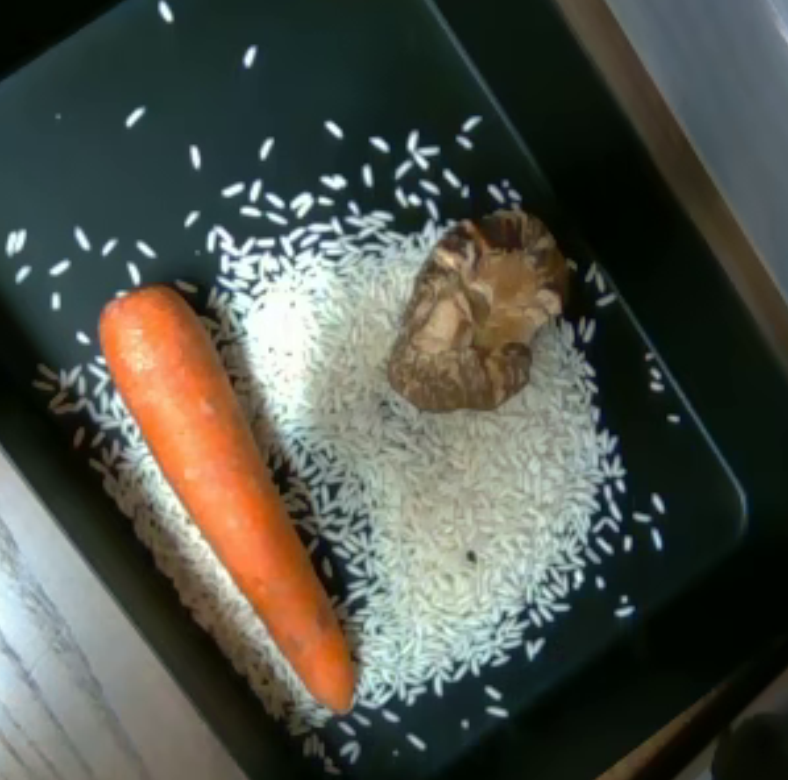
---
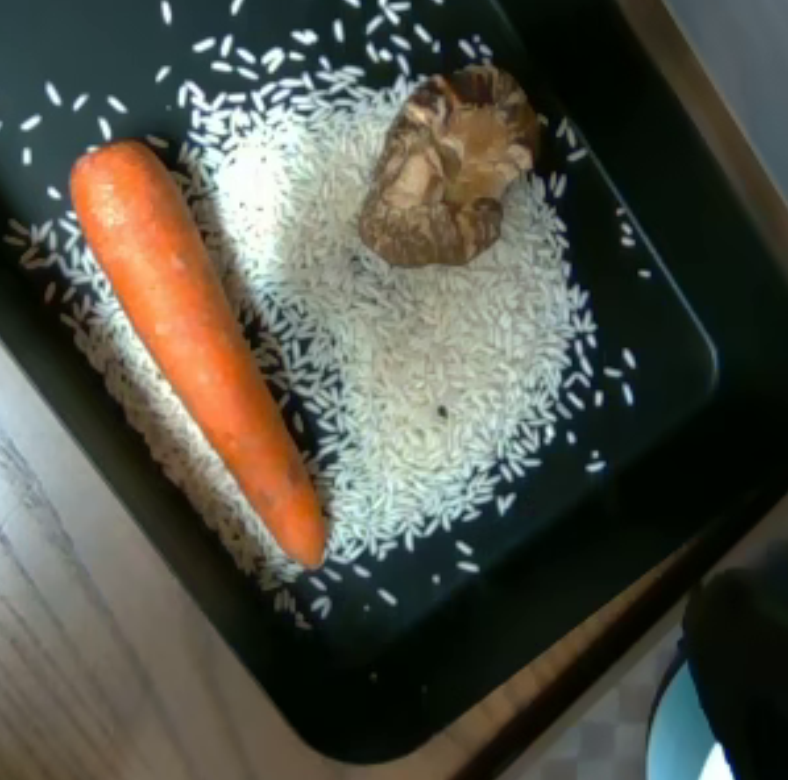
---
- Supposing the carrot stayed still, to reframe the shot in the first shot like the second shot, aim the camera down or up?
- Down
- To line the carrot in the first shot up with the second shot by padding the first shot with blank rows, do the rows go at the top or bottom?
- Bottom
